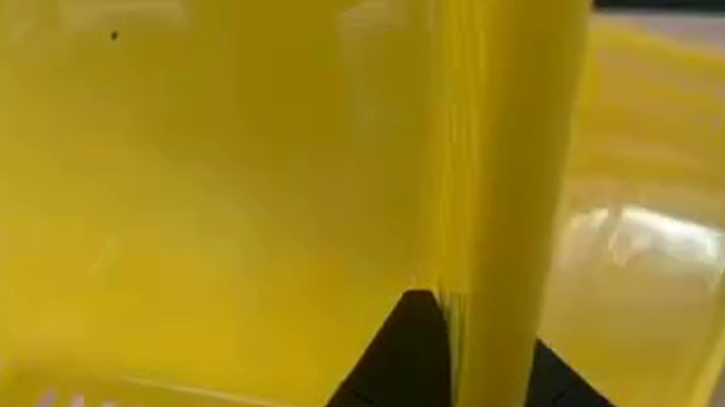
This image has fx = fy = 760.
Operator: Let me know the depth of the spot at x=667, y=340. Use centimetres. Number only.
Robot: 32.5
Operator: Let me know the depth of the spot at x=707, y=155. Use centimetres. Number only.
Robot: 34.1
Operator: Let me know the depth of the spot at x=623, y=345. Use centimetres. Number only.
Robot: 33.1
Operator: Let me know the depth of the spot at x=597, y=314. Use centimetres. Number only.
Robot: 33.9
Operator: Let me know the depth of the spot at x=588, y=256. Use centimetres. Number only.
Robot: 34.9
